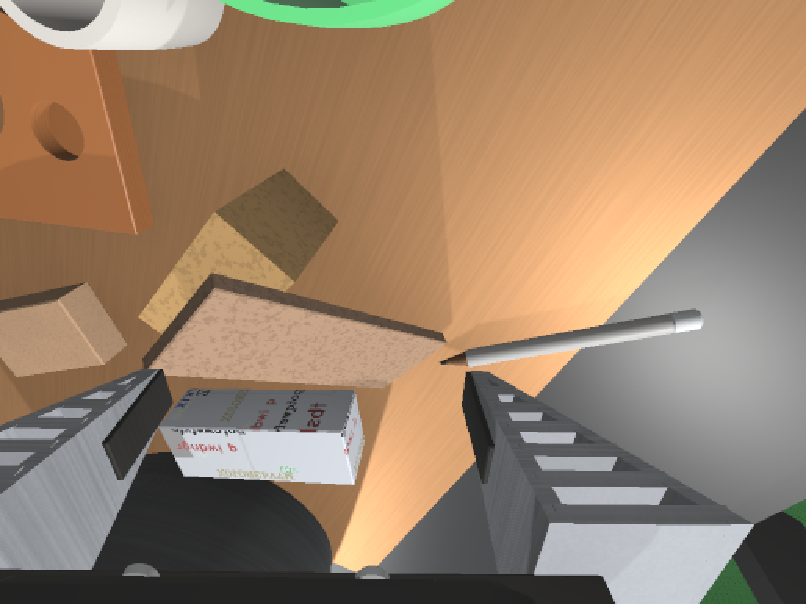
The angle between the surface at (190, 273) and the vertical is 90 degrees.
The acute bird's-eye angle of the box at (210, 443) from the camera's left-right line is 5 degrees.
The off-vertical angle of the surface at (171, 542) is 2 degrees.
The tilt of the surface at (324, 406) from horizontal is 90 degrees.
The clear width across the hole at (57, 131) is 2.2 cm.
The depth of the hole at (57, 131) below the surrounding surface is 0.9 cm.
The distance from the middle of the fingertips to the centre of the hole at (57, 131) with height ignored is 13.3 cm.
